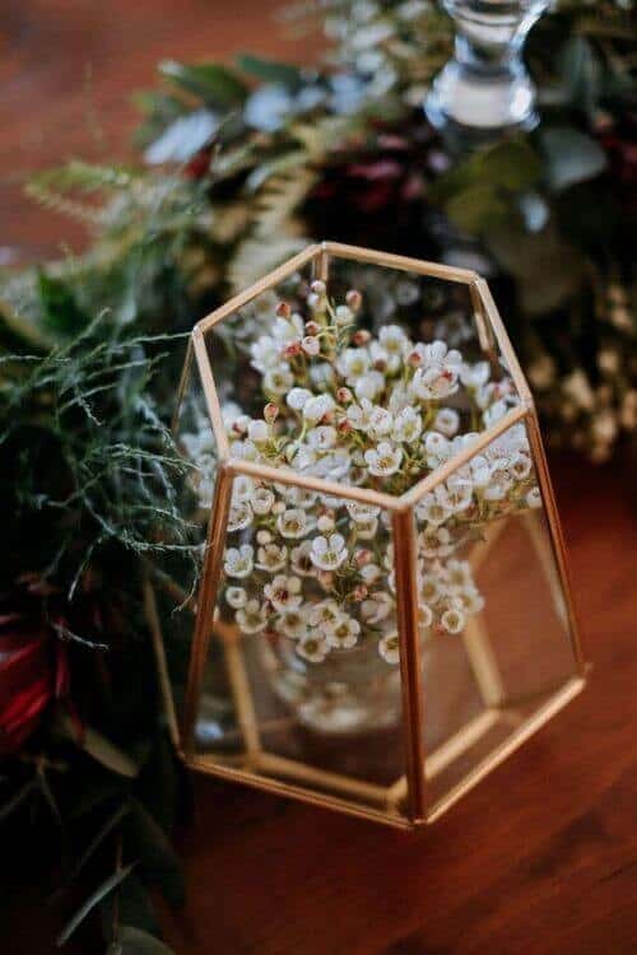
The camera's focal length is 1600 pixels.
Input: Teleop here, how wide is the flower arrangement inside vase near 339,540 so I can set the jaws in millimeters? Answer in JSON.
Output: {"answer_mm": 95}
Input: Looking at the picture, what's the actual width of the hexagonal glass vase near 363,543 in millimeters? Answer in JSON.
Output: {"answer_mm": 114}
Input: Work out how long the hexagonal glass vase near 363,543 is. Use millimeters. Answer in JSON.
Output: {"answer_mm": 163}
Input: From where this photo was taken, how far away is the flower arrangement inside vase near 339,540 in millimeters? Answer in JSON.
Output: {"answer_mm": 424}
